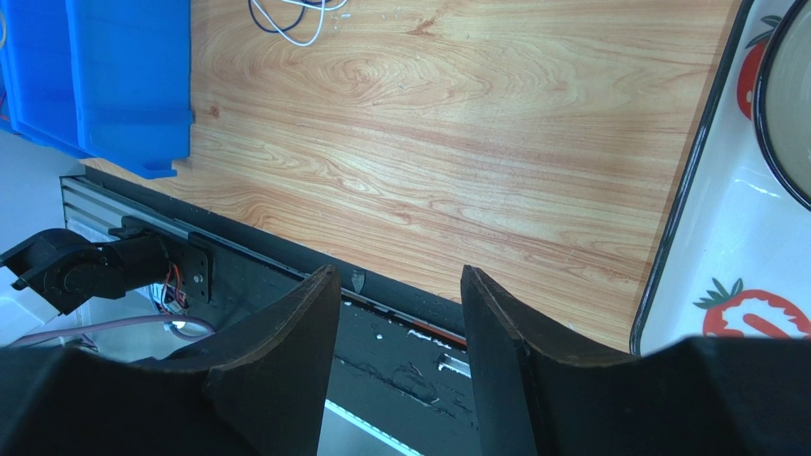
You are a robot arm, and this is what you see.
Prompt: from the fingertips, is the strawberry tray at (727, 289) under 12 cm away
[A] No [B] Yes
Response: A

